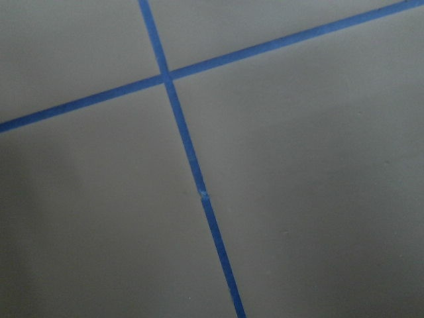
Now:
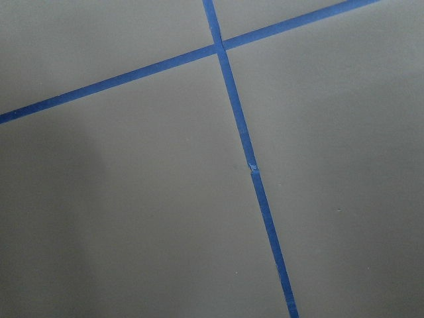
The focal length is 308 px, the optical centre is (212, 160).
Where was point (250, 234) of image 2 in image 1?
[202, 259]
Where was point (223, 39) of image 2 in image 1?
[170, 70]
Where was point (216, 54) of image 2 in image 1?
[163, 84]
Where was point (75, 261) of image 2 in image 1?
[21, 296]
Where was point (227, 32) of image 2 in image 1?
[173, 63]
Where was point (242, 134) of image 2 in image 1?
[191, 162]
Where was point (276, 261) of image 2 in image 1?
[228, 284]
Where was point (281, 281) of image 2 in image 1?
[233, 303]
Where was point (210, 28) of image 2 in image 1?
[156, 58]
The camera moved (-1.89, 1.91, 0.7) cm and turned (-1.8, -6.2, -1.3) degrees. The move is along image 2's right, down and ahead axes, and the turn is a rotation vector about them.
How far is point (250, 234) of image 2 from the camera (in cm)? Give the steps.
Match in image 1: (202, 259)
Lens distortion: small
Corrected for the turn = (202, 259) rotated by (1.8, 6.2, 1.3) degrees = (233, 249)
Parallax in x = 233 - 250 = -17 px
Pixels from centre = 233 - 212 = 21 px
Depth = (focal length * move right - pixels from centre * move ahead) / parallax = (308 * (-1.89) - 21 * 0.7) / (-17) = (-582.12 - 14.7) / (-17) = -596.82 / (-17) = 35.1 cm
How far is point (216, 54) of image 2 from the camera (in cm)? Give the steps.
Match in image 1: (163, 84)
Lens distortion: small
Corrected for the turn = (163, 84) rotated by (1.8, 6.2, 1.3) degrees = (198, 74)
Parallax in y = 74 - 54 = 20 px
Pixels from centre = 74 - 160 = -86 px
Depth = (focal length * move down - pixels from centre * move ahead) / parallax = (308 * 1.91 - (-86) * 0.7) / 20 = (588.28 - (-60.2)) / 20 = 648.48 / 20 = 32.4 cm
